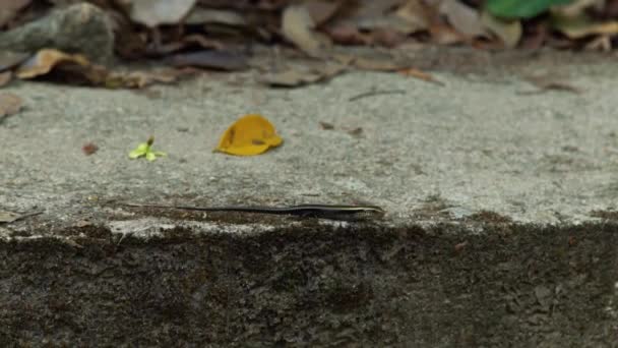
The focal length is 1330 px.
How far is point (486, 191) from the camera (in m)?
0.917
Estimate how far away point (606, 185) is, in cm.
93.8
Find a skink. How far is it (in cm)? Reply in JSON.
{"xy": [284, 211], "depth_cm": 86.2}
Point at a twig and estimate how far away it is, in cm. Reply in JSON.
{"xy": [376, 94], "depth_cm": 110.5}
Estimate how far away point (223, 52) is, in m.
1.181
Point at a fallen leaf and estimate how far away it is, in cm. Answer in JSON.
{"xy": [303, 75], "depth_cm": 114.1}
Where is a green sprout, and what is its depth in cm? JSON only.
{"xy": [146, 151], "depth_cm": 95.3}
